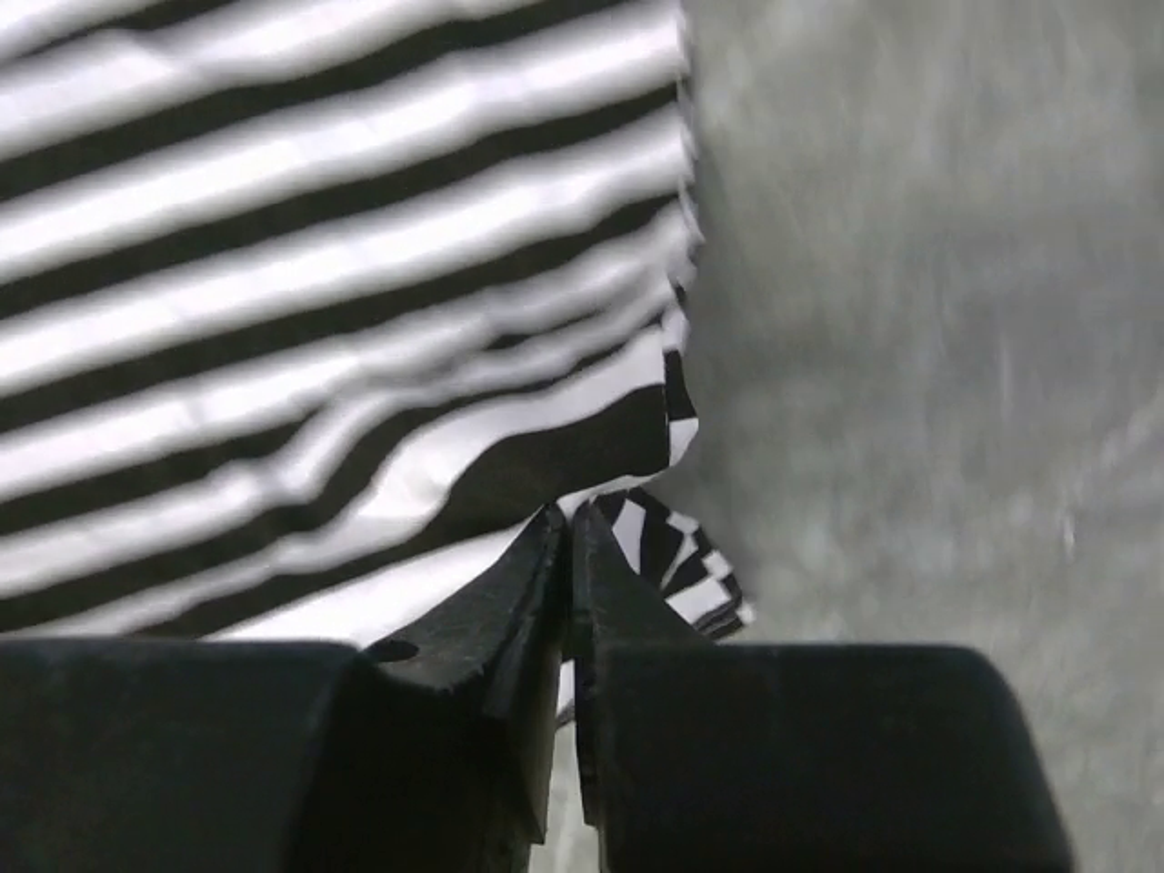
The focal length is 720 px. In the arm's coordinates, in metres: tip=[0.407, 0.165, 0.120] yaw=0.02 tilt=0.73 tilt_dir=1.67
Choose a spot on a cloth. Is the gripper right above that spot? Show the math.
Cloth: pixel (346, 259)
Going straight down, the gripper lands at: (606, 445)
Error right in the picture ≈ -0.092 m
Error up in the picture ≈ 0.064 m
Picture right, in the arm's axes = (cos(yaw), sin(yaw)) = (cos(0.02), sin(0.02)) = (1.000, 0.020)
Picture up, in the arm's axes = (-sin(yaw), cos(yaw)) = (-0.020, 1.000)
Move = error right · picture right + error up · picture up = -0.092 · (1.000, 0.020) + 0.064 · (-0.020, 1.000) = (-0.093, 0.062) m
Goal = tip + move = (0.407, 0.165) + (-0.093, 0.062) = (0.314, 0.227) m
Length of the move = √((-0.093)² + 0.062²) = 0.112 m
Lined up (within 0.02 m)? 0.112 ≥ 0.02, so no
